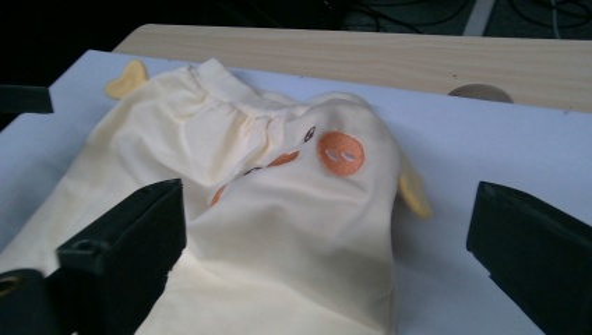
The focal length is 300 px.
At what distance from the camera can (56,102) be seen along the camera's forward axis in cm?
42.4

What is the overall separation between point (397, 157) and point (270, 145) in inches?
3.80

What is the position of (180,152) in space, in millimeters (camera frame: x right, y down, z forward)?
(-103, -13, 272)

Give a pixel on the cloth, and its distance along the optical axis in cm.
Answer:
(279,210), 14.5 cm

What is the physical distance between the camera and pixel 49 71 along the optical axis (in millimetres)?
833

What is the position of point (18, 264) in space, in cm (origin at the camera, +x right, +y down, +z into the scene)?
(-24.5, 8.6, 26.7)

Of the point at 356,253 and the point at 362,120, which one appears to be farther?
the point at 362,120

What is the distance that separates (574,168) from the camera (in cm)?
17.2

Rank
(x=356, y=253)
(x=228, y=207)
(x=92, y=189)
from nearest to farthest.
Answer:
(x=356, y=253) → (x=228, y=207) → (x=92, y=189)

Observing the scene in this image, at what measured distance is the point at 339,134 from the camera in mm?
167

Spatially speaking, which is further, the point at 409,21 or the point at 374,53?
the point at 409,21

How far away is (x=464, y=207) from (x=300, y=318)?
11.4 centimetres

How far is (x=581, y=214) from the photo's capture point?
15.8 cm

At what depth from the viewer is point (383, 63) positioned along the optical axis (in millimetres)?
296

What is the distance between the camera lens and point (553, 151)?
7.12 inches

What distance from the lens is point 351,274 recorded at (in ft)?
0.441

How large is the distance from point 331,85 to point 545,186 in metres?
0.170

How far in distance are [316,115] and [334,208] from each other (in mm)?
67
